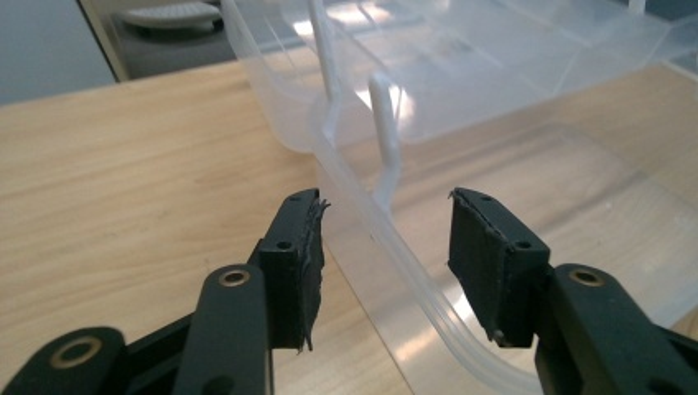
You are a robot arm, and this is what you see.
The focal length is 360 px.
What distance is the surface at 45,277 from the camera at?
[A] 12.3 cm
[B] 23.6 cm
[B]
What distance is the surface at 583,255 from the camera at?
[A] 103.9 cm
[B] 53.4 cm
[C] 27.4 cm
[C]
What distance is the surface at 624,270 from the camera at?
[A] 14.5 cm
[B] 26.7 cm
[B]
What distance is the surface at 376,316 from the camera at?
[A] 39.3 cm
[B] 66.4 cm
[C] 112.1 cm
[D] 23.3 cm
[D]
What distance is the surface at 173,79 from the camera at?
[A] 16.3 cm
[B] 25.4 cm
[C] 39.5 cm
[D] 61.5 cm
[C]
